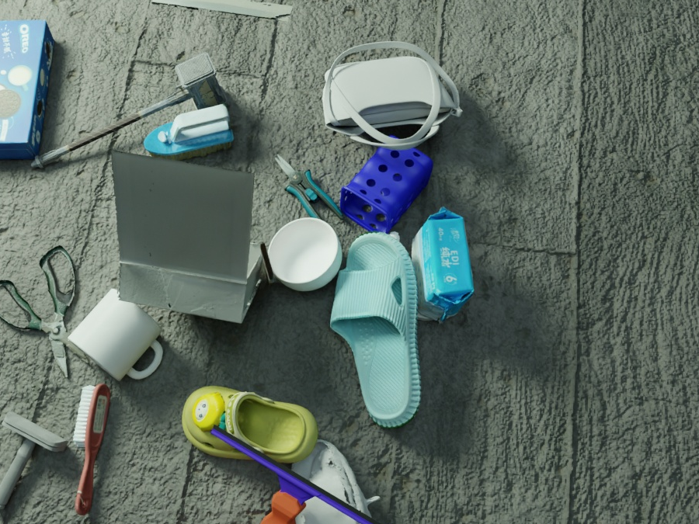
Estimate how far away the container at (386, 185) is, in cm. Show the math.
Opposite edges: (415, 147), (355, 223)
Actual span: about 14.1 cm
Apparent span = sqrt((415 - 355)^2 + (223 - 147)^2) = 97 px
Focal length: about 710 px
Distance = focal length * actual span / apparent span = 710 * 14.1 / 97 = 103.2 cm
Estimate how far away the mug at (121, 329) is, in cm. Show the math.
Opposite edges: (87, 314), (157, 367)
Actual span: about 12.1 cm
Apparent span = sqrt((157 - 87)^2 + (367 - 314)^2) = 88 px
Distance = focal length * actual span / apparent span = 710 * 12.1 / 88 = 97.6 cm
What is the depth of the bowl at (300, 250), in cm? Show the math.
Opposite edges: (268, 254), (342, 254)
Actual span: about 10.6 cm
Apparent span = 342 - 268 = 74 px
Distance = focal length * actual span / apparent span = 710 * 10.6 / 74 = 101.7 cm
